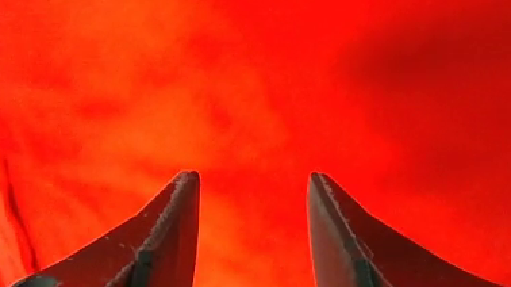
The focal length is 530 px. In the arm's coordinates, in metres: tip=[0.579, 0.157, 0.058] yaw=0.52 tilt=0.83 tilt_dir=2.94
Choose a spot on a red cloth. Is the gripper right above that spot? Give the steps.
Red cloth: at (444, 27)
Where the gripper would land: (326, 140)
Offset right in the image ≈ 0.037 m
Offset up in the image ≈ 0.042 m
Image right, in the arm's axes = (cos(yaw), sin(yaw)) = (cos(0.52), sin(0.52)) = (0.868, 0.497)
Image up, in the arm's axes = (-sin(yaw), cos(yaw)) = (-0.497, 0.868)
Move = offset right × image right + offset up × image up = 0.037 × (0.868, 0.497) + 0.042 × (-0.497, 0.868) = (0.011, 0.055) m
Target = tip + move = (0.579, 0.157) + (0.011, 0.055) = (0.590, 0.212) m
Distance to move = √(0.011² + 0.055²) = 0.056 m
Lined up (within 0.02 m)? 0.056 ≥ 0.02, so no
